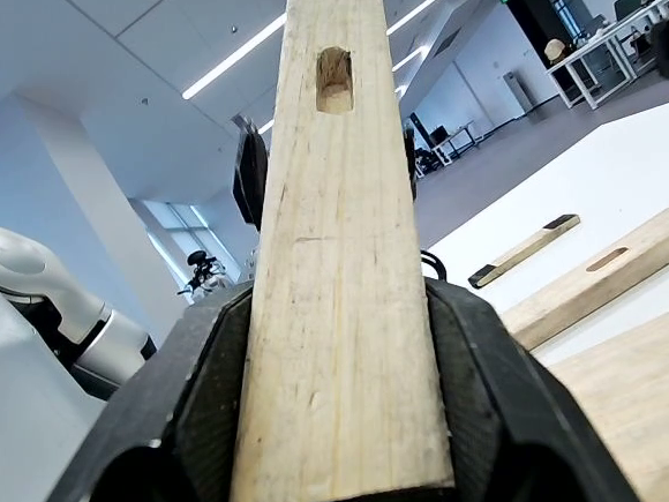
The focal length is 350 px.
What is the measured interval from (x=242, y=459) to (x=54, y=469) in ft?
0.494

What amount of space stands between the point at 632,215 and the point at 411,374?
0.382 metres

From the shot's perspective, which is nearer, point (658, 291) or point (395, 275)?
point (395, 275)

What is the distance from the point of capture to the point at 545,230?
0.403 meters

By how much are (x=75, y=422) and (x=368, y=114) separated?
201mm

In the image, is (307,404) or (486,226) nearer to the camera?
(307,404)

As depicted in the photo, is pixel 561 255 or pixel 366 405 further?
pixel 561 255

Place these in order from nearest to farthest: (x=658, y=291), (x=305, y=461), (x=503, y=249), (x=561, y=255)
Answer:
(x=305, y=461) < (x=658, y=291) < (x=561, y=255) < (x=503, y=249)

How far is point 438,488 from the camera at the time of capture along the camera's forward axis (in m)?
0.058

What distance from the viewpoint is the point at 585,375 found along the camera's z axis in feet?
0.581

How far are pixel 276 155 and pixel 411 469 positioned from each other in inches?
3.34

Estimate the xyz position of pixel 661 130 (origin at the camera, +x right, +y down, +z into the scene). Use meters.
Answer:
(0.425, -0.156, 0.451)

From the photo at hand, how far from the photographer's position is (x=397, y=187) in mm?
97

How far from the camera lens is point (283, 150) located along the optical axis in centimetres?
10.4

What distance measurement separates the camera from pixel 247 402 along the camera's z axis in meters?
0.067

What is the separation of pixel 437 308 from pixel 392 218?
0.027m

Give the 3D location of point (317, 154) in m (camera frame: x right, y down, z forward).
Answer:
(-0.005, -0.028, 0.104)

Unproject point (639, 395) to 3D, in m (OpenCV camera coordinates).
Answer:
(0.135, 0.064, 0.149)

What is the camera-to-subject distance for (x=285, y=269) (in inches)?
3.27

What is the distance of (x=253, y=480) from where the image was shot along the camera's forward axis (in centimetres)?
6.0

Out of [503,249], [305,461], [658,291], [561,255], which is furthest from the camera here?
[503,249]

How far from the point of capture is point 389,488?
2.27 inches
